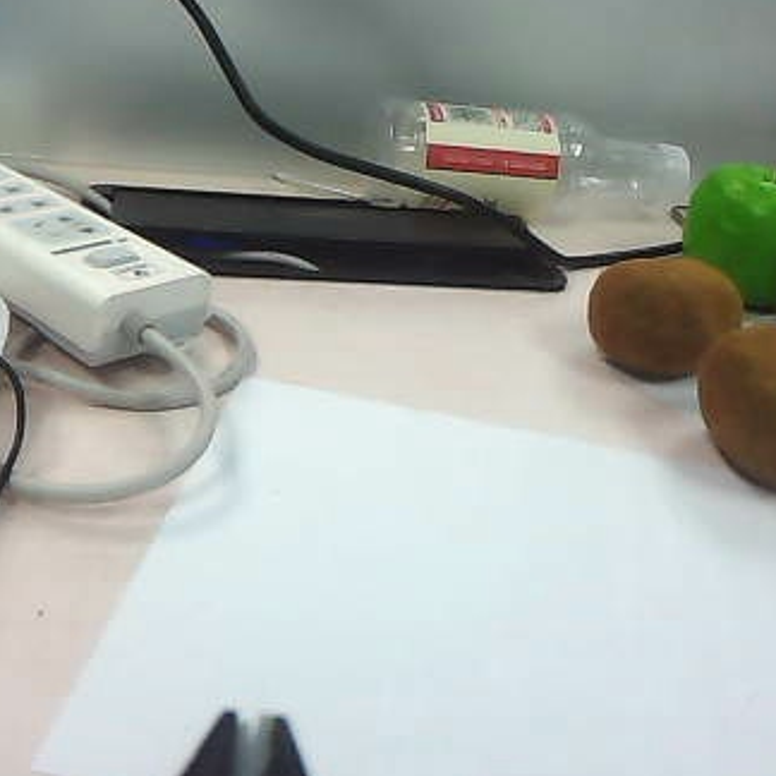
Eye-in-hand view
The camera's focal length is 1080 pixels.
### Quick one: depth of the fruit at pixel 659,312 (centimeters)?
About 48.9 centimeters.

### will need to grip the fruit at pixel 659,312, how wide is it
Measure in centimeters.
6.9 centimeters or so.

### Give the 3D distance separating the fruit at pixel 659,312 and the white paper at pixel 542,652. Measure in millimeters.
About 195 millimeters apart.

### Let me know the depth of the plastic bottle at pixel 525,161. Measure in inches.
I'd estimate 25.3 inches.

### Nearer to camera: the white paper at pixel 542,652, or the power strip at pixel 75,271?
The white paper sits closer.

